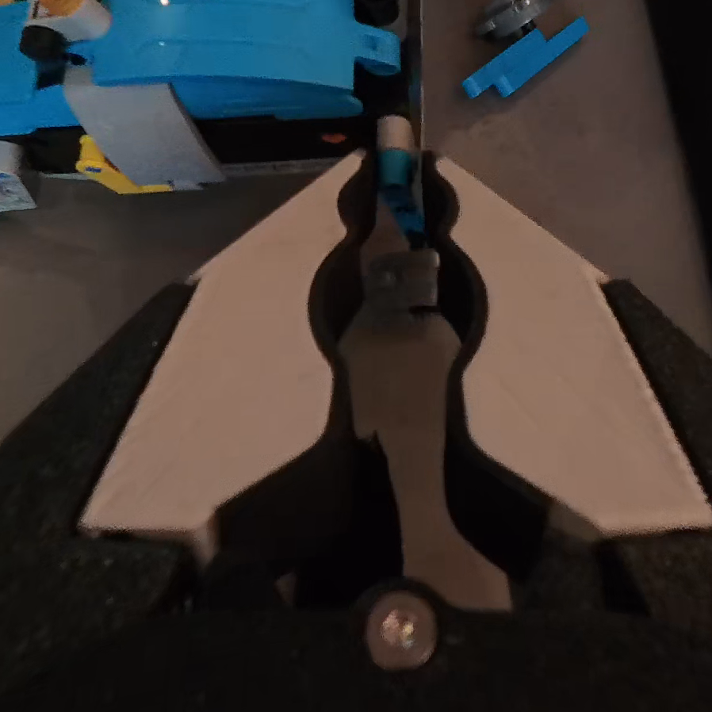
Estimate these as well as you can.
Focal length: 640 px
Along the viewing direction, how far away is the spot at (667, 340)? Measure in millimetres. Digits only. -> 83
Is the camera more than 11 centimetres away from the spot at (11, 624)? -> No.
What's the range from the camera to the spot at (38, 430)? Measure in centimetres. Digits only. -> 7.9
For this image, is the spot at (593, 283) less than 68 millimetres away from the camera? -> No.
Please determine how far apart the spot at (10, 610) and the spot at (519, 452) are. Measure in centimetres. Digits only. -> 5.0
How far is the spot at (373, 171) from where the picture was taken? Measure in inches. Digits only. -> 4.8
